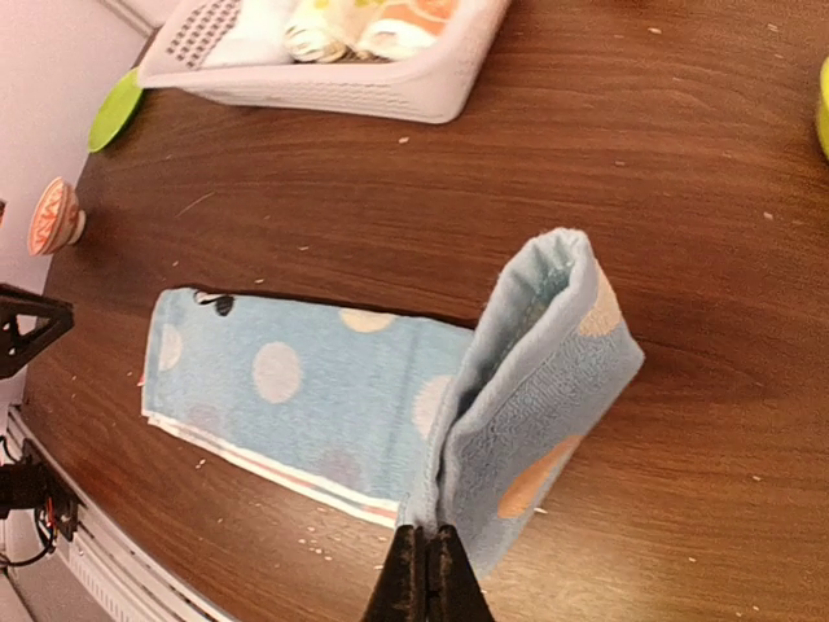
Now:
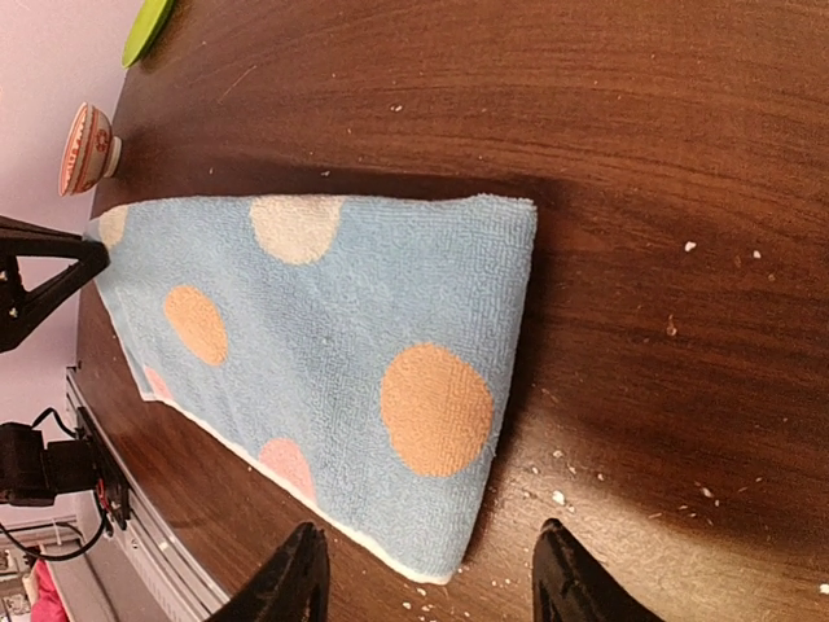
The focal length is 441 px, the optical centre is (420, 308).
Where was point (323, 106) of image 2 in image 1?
[258, 237]
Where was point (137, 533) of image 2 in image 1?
[86, 543]
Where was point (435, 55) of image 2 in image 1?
[326, 217]
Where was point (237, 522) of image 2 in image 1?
[185, 509]
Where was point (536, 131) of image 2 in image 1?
[373, 271]
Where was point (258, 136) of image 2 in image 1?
[213, 247]
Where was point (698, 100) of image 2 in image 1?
[454, 256]
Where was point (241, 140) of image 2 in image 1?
[200, 246]
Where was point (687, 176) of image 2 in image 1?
[442, 296]
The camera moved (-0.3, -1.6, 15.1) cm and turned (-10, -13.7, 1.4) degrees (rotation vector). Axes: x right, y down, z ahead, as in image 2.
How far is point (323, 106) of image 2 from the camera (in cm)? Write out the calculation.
Same point in image 1: (258, 237)
Lens distortion: too large to triangulate
Depth by eye ≈ 20.6 cm
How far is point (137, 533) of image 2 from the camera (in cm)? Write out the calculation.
Same point in image 1: (86, 543)
Lens distortion: too large to triangulate
Depth by eye ≈ 34.8 cm
